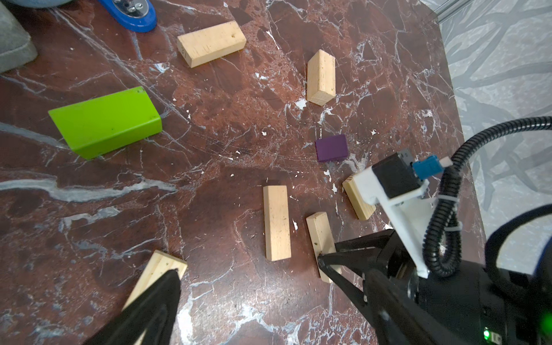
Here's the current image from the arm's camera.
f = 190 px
If the image is given a quarter turn counterclockwise, would the green brick at (104,121) end up below or above the flat brick at (276,222)? below
Towing the green brick at (104,121) and the flat brick at (276,222) away from the lens together, is the green brick at (104,121) the trailing one? yes
With one ping from a sonar on the camera, would it pick up the echo off the green brick at (104,121) after the one off the flat brick at (276,222)? no
Which side of the green brick at (104,121), left or right in the image, would need padding to protect it from a sideways knock against the flat brick at (276,222)? right
